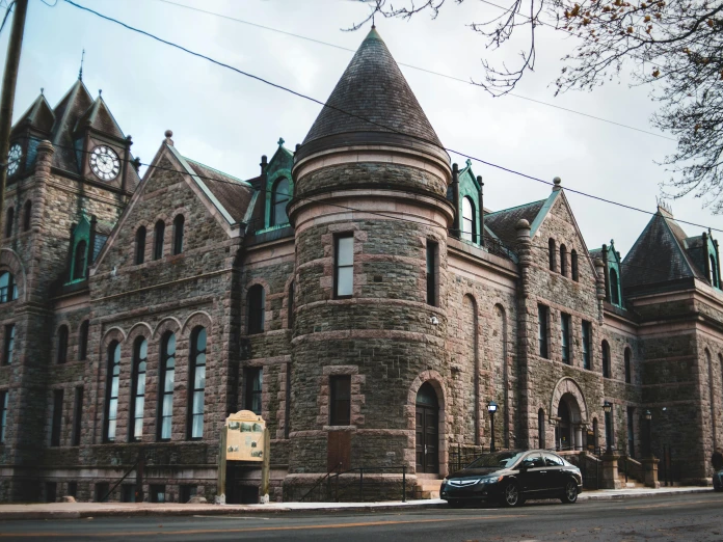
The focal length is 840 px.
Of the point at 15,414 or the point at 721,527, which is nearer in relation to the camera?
the point at 721,527

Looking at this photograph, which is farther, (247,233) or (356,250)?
(247,233)

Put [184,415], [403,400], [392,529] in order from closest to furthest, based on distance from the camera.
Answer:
[392,529] < [403,400] < [184,415]

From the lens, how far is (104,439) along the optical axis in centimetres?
3172

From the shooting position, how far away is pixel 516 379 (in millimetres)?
30672

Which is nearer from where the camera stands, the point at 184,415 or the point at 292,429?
the point at 292,429

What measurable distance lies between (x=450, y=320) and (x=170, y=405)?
10435 mm

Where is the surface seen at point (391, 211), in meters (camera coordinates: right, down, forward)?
(0.87, -1.76, 24.71)

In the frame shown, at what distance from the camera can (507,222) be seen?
116 feet

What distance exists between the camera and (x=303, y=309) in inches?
976

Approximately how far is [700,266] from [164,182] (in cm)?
2661

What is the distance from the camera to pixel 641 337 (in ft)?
133

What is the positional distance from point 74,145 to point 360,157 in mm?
19213

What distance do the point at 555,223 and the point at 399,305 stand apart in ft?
42.1

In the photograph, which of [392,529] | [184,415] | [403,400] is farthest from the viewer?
[184,415]

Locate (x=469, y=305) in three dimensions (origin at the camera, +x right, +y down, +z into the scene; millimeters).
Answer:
(3714, 1202, 29062)

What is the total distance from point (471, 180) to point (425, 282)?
792cm

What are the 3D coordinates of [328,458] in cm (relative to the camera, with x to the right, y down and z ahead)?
(-90, 516, 2310)

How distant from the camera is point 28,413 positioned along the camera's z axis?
34516mm

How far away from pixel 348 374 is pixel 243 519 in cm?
925

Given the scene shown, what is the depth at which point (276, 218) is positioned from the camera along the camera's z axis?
97.2ft

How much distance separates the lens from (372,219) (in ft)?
80.6

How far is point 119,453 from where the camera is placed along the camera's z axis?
30.6 m
